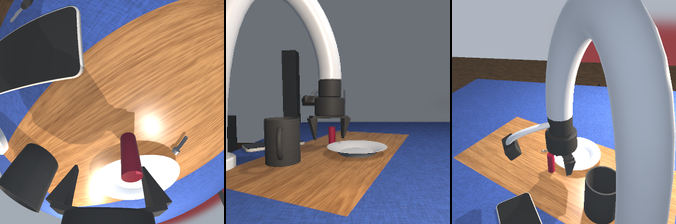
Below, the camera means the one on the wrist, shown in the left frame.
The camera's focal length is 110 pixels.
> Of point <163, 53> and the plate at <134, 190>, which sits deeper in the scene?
plate at <134, 190>
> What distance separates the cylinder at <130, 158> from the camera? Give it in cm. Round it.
9
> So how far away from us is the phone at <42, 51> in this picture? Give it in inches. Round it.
4
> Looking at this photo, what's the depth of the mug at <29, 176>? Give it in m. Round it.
0.10
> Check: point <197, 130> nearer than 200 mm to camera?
Yes
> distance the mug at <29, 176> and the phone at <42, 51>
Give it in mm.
152
